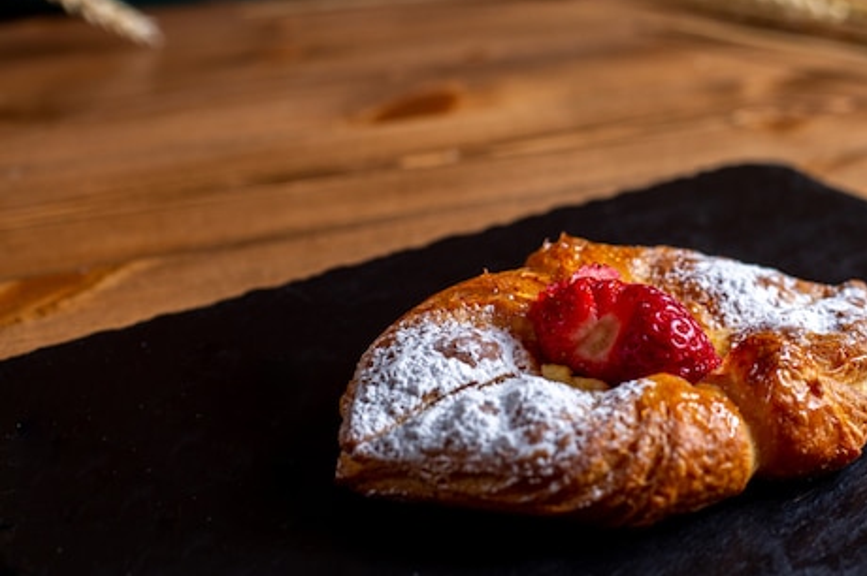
Measured point to point, the red strawberry at (619, 328) and the danish pastry at (615, 386) are 0.5in apart.
